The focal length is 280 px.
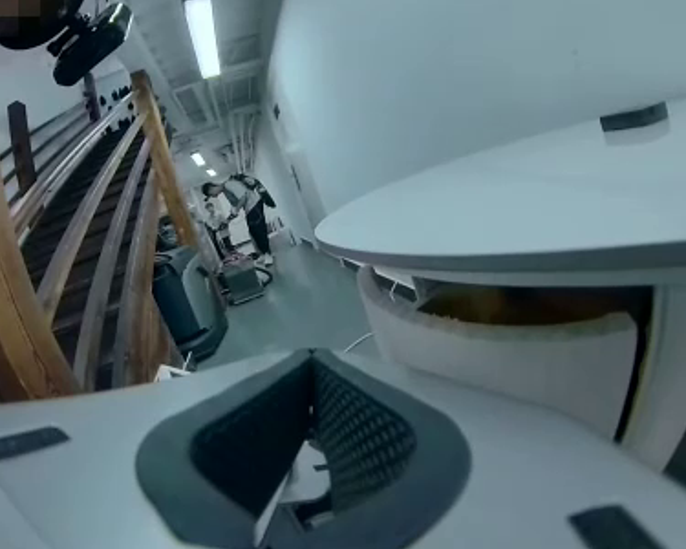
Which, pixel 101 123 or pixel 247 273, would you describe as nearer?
pixel 101 123

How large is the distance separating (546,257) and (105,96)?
24.873 ft

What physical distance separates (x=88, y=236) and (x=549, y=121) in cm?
239.8

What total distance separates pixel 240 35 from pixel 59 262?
2.906 meters

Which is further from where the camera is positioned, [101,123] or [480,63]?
[101,123]

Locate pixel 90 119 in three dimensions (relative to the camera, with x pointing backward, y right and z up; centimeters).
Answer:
(-293.7, -417.5, 234.1)

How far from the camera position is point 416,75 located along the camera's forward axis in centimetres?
83.2

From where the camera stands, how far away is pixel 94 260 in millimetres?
1280

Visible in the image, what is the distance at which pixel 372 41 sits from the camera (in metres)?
0.905

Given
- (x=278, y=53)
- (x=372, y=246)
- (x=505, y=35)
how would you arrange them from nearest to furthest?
(x=372, y=246)
(x=505, y=35)
(x=278, y=53)

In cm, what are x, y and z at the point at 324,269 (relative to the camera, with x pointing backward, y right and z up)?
(-266.5, -17.4, 4.1)

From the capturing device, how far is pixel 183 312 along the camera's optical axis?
153.1 centimetres

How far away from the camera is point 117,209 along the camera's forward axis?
99.1cm

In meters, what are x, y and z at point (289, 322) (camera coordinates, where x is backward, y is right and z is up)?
(-1.946, -0.367, -0.349)

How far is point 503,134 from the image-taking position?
0.672m

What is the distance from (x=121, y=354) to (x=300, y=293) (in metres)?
1.551

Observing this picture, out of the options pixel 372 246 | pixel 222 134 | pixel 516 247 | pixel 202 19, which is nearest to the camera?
pixel 516 247

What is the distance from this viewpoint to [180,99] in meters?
2.606

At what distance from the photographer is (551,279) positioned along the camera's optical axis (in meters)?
0.089

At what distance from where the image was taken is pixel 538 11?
0.374 metres

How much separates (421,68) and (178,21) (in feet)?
7.638

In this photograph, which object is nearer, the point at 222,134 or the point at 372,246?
the point at 372,246

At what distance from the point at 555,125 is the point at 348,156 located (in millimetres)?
1303
